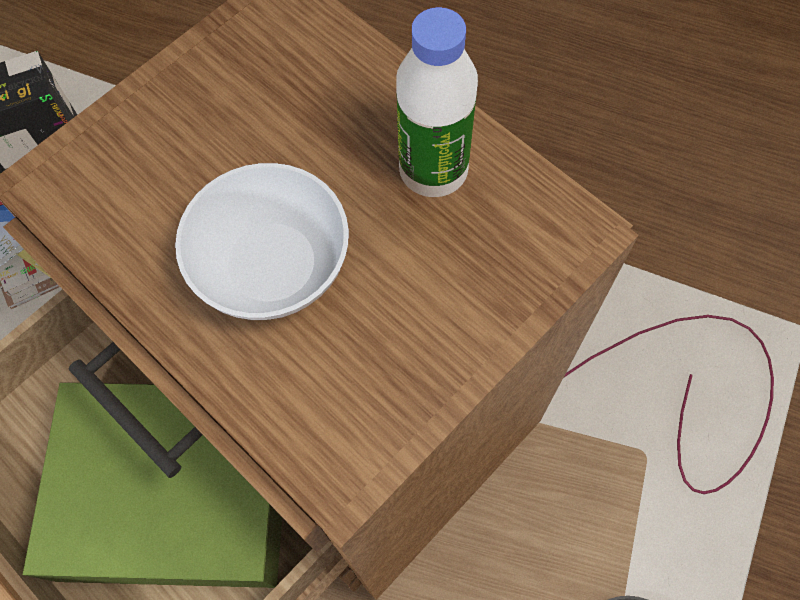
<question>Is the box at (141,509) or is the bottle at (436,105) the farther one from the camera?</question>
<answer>the box</answer>
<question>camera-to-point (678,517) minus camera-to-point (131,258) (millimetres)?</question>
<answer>403 mm</answer>
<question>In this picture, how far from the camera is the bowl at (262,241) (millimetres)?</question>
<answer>572 mm</answer>
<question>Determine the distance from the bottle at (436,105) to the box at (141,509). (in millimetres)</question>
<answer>370 mm</answer>
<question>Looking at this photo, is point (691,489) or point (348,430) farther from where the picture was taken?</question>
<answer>point (691,489)</answer>
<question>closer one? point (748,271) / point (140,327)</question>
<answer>point (140,327)</answer>
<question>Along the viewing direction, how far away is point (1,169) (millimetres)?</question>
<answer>1003 mm</answer>
